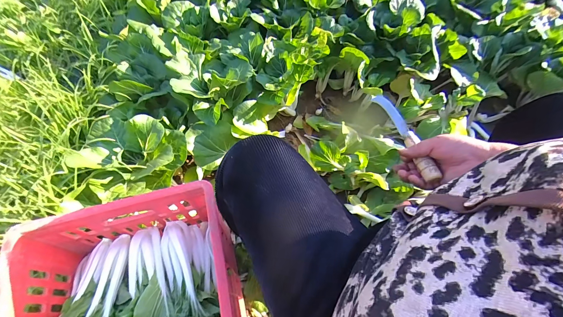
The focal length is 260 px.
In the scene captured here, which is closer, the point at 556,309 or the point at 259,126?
the point at 556,309

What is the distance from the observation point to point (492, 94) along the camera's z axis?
86.3cm

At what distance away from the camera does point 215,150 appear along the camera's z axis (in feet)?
2.427

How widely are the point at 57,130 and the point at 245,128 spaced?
48.0 centimetres

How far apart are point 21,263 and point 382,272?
56.5 cm

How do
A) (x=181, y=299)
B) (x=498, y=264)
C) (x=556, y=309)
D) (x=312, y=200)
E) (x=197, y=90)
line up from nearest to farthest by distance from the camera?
(x=556, y=309) < (x=498, y=264) < (x=312, y=200) < (x=181, y=299) < (x=197, y=90)

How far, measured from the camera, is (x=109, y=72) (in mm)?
781

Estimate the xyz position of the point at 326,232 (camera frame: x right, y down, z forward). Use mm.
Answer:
(57, 95, 333)

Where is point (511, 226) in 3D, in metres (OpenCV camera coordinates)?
(0.133, 0.039, 0.151)

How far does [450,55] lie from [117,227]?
1.042m

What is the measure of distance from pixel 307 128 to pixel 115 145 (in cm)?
57.2

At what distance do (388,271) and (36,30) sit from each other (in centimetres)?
141.2

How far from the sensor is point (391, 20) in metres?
0.849

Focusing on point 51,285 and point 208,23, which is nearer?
point 51,285

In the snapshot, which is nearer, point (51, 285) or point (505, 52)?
point (51, 285)

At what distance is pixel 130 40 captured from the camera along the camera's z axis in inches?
32.50

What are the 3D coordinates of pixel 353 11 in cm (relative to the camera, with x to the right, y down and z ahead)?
(24.7, -50.2, 88.8)

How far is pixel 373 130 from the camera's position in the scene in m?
0.874

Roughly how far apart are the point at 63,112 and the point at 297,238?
0.727 metres

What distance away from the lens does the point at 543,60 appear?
80.4 cm

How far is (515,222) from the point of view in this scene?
151 mm

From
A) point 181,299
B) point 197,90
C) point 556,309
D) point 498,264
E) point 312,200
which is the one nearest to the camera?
point 556,309

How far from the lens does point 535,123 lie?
1.359ft
